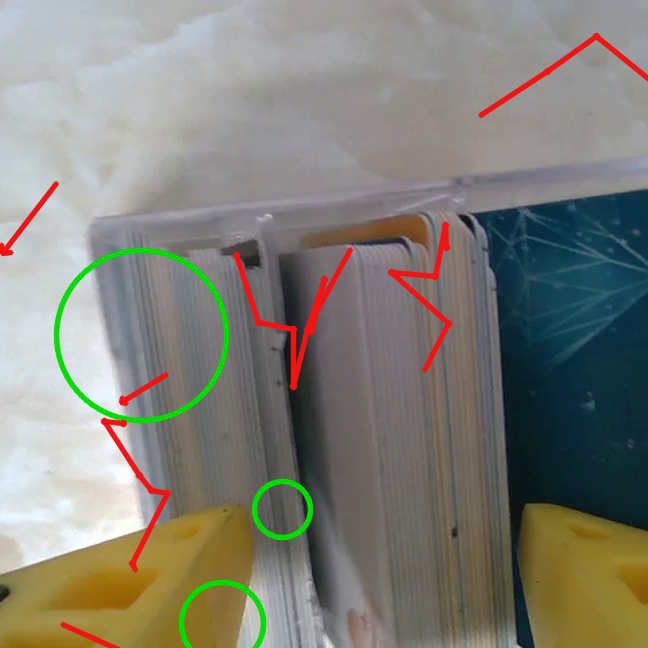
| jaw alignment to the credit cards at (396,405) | right by 0.1cm and up by 2.9cm |
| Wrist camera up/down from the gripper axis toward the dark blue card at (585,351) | up |
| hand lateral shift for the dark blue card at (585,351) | right by 3.0cm |
